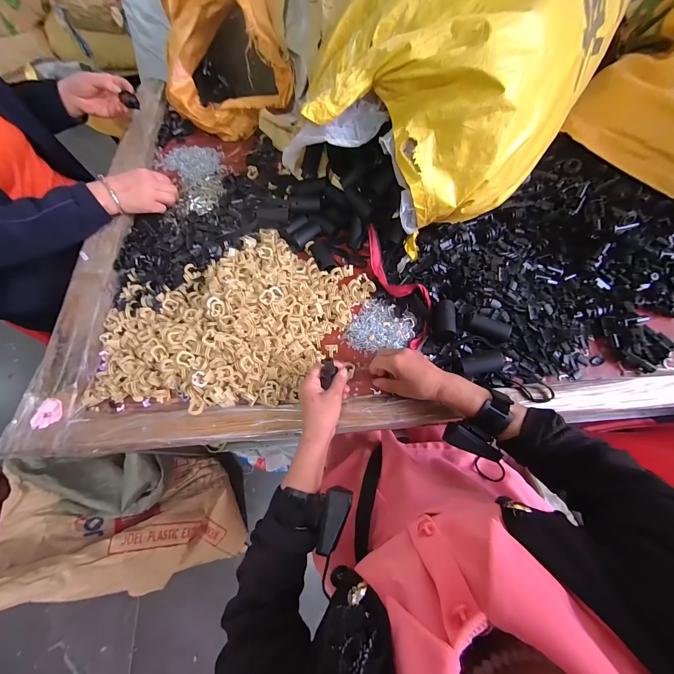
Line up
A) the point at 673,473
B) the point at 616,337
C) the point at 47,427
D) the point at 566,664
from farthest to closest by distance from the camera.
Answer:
the point at 673,473 > the point at 616,337 > the point at 47,427 > the point at 566,664

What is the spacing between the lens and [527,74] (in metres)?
0.34

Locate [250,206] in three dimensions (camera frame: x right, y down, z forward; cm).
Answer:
(-17.3, -26.1, 56.9)

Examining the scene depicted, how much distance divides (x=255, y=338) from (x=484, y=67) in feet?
1.49

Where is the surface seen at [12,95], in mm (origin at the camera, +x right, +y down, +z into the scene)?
(-643, -480, 566)

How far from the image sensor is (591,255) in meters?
0.51

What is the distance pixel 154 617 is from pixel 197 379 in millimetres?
1015

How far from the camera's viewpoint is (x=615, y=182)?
1.597ft

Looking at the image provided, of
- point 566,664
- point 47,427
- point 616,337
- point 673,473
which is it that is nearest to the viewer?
point 566,664

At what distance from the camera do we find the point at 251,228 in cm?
54.8

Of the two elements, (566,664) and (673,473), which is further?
(673,473)

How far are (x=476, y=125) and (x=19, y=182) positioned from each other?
81.4cm

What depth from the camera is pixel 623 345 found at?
46.8 centimetres

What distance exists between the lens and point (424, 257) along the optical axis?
52.2 centimetres

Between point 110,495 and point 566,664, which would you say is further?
point 110,495

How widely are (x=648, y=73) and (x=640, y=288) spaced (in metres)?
0.37

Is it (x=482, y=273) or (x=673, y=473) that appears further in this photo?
(x=673, y=473)

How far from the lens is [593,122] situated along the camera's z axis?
0.54 m

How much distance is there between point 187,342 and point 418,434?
46.3 centimetres

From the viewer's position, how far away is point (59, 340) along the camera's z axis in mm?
462

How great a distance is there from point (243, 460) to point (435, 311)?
88.2 centimetres

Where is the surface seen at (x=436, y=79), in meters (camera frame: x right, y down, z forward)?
(0.125, -0.323, 0.357)

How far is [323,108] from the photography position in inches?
15.57
